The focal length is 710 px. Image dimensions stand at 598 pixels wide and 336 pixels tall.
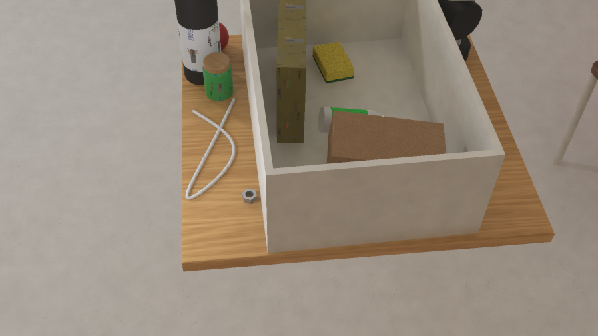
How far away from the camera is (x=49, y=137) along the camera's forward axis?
262.4 centimetres

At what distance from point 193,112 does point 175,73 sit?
1.390 meters

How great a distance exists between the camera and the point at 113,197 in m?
2.439

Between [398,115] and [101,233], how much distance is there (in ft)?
4.021

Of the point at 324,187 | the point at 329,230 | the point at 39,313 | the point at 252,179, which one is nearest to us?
the point at 324,187

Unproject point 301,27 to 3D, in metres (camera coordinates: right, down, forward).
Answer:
(0.005, -0.281, 1.408)

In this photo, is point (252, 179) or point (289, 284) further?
point (289, 284)

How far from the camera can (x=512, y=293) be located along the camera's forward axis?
2218 mm

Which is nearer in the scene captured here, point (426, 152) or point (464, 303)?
point (426, 152)

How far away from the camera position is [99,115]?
106.41 inches

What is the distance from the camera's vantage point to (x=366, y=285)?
7.300 ft

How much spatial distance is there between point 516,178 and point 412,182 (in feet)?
1.126

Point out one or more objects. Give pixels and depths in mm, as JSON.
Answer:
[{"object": "box", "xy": [291, 71], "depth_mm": 1332}, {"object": "jar", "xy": [217, 77], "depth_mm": 1505}, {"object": "nut", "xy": [249, 193], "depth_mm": 1384}]

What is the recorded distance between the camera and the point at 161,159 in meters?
2.560

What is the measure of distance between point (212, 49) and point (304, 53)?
0.890ft

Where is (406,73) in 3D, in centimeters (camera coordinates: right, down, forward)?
(24.9, -22.0, 163.5)

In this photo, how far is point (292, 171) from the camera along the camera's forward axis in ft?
3.744

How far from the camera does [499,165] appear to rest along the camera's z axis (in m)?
1.194
